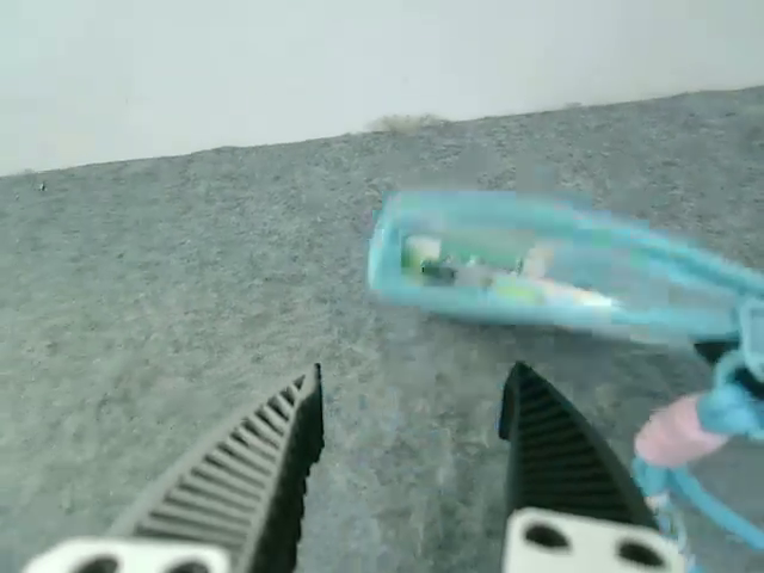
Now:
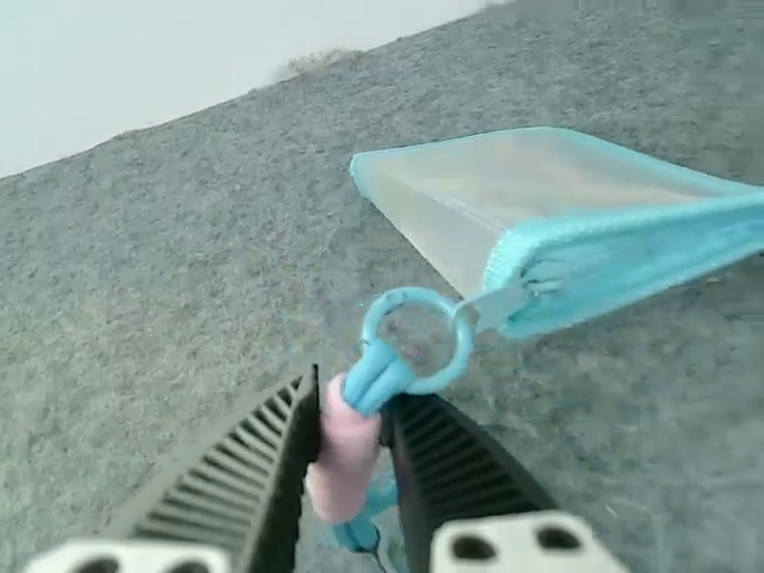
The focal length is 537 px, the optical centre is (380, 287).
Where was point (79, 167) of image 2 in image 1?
[178, 168]
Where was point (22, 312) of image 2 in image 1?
[109, 287]
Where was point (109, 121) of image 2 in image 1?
[216, 134]
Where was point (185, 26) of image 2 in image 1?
[305, 70]
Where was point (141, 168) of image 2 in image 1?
[235, 183]
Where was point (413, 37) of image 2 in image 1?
[500, 119]
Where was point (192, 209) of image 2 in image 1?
[277, 230]
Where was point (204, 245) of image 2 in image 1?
[282, 264]
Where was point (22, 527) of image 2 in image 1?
[82, 477]
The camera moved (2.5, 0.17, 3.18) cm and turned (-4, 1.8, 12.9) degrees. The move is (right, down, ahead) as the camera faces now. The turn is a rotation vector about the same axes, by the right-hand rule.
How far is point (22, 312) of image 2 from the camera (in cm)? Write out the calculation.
Match in image 1: (109, 287)
Lens distortion: small
Without the rotation = (109, 287) rotated by (4, -1.8, -12.9) degrees = (91, 313)
Disparity in x = 91 - 22 = 69 px
Pixels from centre = 91 - 380 = -289 px
Depth = (focal length × move right - pixels from centre × move ahead) / disparity = (537 × 2.5 - (-289) × 3.18) / 69 = (1342.5 - (-919.02)) / 69 = 2261.52 / 69 = 32.8 cm
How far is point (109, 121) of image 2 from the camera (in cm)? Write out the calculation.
Match in image 1: (216, 134)
Lens distortion: small
Without the rotation = (216, 134) rotated by (4, -1.8, -12.9) degrees = (159, 135)
Disparity in x = 159 - 109 = 50 px
Pixels from centre = 159 - 380 = -221 px
Depth = (focal length × move right - pixels from centre × move ahead) / disparity = (537 × 2.5 - (-221) × 3.18) / 50 = (1342.5 - (-702.78)) / 50 = 2045.28 / 50 = 40.9 cm
